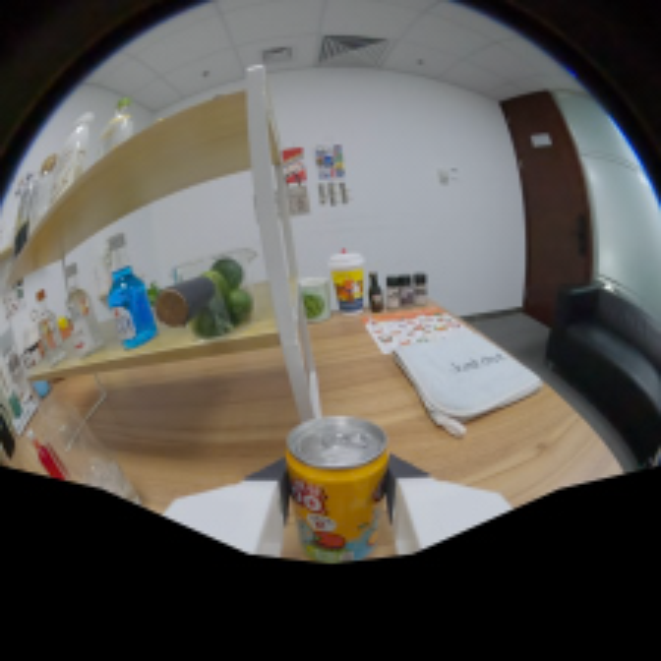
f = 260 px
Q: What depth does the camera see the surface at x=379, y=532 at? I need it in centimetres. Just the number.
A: 16.2
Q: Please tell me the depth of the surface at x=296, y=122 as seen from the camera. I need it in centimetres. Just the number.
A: 147.1
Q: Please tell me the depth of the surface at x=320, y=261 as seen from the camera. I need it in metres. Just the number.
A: 1.923
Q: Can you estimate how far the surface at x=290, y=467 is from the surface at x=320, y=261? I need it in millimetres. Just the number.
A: 1925
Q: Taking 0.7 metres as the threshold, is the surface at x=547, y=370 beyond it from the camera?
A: Yes.
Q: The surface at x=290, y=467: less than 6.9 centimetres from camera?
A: No.
